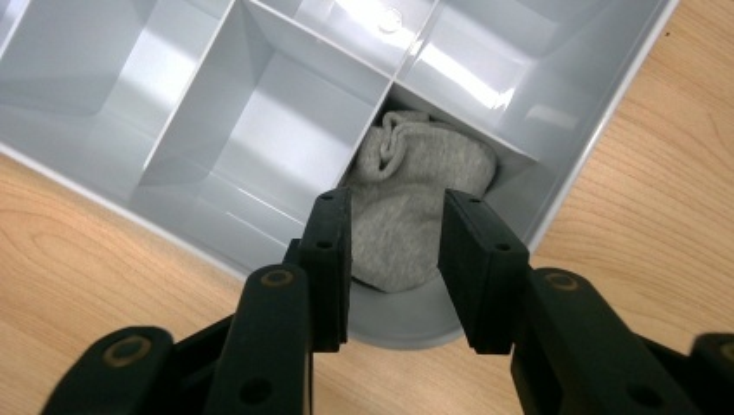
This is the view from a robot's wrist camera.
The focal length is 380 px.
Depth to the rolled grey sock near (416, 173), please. 15.0 centimeters
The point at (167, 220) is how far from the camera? 11.7 centimeters
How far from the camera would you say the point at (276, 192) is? 18.7 centimeters
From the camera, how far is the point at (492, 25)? 18.2 centimeters
